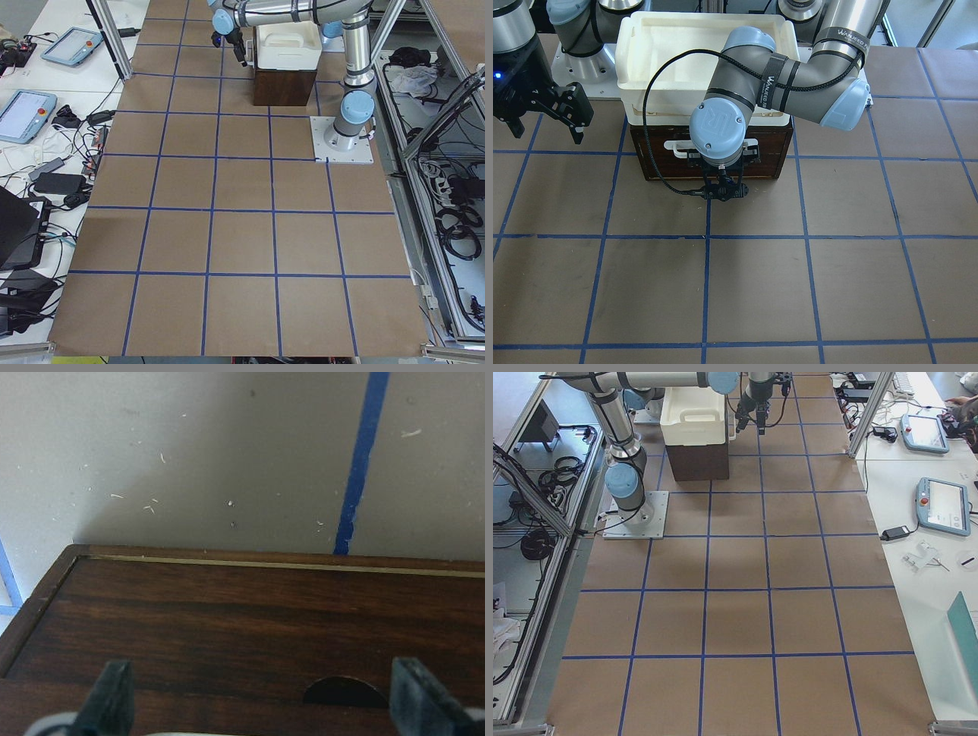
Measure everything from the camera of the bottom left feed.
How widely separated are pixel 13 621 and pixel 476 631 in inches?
9.79

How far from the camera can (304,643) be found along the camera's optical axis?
0.224 metres

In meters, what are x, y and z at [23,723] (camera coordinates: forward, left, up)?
(0.178, 0.092, -0.071)

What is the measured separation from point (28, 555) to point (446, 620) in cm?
27.3

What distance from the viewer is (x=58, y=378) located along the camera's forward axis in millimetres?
229

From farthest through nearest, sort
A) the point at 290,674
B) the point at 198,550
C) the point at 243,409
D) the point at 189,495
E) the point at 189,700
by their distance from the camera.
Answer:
the point at 198,550 → the point at 189,495 → the point at 243,409 → the point at 290,674 → the point at 189,700

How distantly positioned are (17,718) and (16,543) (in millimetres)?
153

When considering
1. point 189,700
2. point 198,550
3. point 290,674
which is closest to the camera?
point 189,700

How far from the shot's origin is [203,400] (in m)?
0.229

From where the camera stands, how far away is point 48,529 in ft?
0.945

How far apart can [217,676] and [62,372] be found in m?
0.177

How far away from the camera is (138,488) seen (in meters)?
0.264

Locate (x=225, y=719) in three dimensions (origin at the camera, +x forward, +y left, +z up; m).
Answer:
(0.177, 0.007, -0.068)

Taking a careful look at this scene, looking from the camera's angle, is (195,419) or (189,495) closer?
(195,419)

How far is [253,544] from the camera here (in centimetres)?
28.1

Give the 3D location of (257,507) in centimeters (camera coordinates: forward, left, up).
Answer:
(26.5, -0.9, 2.8)

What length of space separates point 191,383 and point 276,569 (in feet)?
0.391

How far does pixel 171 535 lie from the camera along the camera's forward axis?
0.282 m

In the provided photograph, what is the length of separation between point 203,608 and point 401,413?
14.7 cm

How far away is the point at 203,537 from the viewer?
0.280 meters

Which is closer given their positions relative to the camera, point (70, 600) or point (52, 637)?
point (52, 637)

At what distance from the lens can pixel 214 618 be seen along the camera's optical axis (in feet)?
0.780

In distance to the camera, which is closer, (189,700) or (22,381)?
(189,700)
